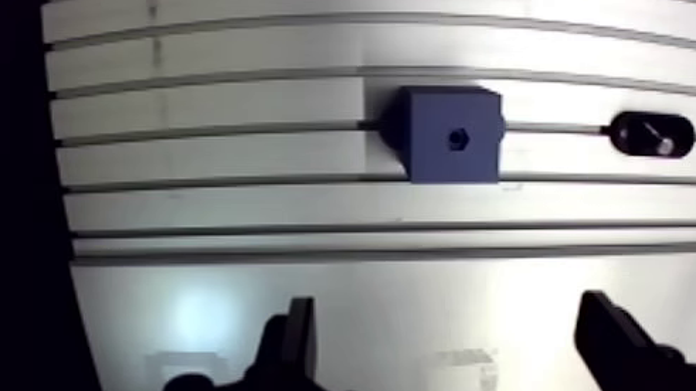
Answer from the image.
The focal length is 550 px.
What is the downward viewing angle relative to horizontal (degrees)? 75
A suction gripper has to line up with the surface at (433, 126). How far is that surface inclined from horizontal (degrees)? 0
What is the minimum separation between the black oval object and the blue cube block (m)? 0.142
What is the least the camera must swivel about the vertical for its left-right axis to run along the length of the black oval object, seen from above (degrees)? 4
